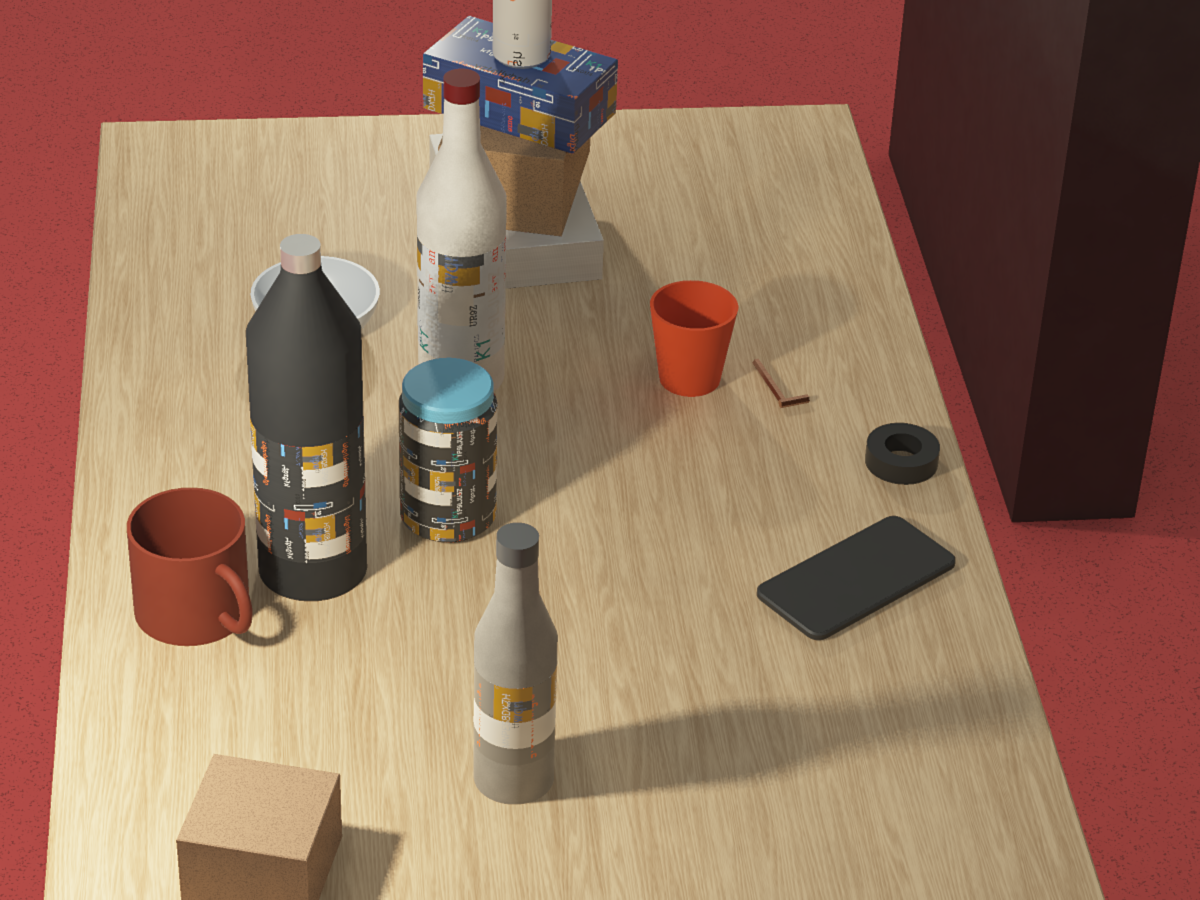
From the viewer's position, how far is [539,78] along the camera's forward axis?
260.4cm

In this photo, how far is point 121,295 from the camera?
263.8 centimetres

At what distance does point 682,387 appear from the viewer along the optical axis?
99.74 inches

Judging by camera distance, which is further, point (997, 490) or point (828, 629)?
point (997, 490)

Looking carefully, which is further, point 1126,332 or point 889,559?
point 1126,332

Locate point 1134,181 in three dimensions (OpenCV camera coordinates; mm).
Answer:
(618, -310, 3343)

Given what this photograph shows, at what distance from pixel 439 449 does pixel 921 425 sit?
46.0cm

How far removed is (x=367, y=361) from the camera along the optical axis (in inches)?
101.10

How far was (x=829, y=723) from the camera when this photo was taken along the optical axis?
2.211 metres

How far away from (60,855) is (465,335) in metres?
0.627

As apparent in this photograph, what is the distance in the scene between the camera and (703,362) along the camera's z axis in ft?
8.242

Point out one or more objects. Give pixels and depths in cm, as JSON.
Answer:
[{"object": "box", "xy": [529, 95], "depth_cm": 260.1}, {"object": "cup", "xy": [692, 335], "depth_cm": 248.7}]

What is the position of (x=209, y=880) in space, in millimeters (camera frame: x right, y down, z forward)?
(-273, 301, 2021)

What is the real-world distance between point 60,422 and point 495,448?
153.8 centimetres

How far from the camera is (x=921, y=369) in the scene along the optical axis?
258.4cm

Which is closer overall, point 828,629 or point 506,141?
point 828,629

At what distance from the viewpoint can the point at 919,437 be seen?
2.472 meters

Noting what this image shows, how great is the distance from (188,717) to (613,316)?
25.04 inches
